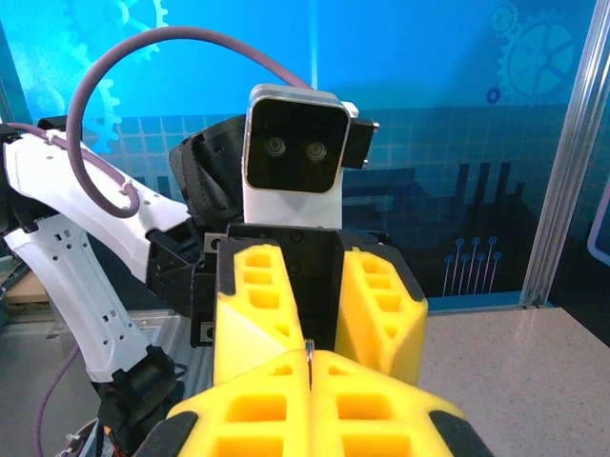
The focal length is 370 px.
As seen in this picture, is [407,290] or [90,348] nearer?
[407,290]

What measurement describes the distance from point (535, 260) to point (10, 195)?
0.92 m

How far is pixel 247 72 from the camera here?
630mm

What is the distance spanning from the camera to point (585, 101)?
0.68 m

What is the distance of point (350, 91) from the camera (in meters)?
0.65

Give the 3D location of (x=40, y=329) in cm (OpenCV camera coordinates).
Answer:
(-53.7, 19.7, 74.6)

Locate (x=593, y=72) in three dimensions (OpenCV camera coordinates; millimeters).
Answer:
(510, -284, 657)

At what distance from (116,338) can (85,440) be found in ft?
0.72

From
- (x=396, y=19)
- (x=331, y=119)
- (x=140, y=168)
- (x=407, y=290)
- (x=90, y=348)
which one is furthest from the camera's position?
(x=140, y=168)

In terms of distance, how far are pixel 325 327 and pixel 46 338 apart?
0.76 m

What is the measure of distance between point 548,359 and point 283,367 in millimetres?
740

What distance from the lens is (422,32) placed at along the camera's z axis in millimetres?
625

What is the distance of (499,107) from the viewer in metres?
0.69

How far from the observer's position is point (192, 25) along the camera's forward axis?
1.944 ft

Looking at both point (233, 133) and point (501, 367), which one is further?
point (501, 367)

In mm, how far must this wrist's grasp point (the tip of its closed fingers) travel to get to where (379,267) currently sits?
70

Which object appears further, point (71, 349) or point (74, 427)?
point (71, 349)

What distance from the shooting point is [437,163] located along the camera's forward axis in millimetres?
722

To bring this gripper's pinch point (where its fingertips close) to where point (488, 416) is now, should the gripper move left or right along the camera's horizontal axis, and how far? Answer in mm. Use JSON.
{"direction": "right", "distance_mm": 268}

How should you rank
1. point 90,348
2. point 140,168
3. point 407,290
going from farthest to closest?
point 140,168, point 90,348, point 407,290

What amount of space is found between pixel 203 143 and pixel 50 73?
555 mm

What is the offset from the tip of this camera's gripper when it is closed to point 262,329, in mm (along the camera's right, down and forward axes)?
(-14, -7, 14)

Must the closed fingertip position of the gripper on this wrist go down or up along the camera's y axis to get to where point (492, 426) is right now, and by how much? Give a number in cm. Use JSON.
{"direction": "down", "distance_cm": 24.5}

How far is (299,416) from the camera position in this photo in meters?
0.06

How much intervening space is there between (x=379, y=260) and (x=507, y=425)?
0.53 meters

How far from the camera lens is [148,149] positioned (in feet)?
2.19

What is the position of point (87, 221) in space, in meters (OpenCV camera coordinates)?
(-0.195, -0.010, 0.329)
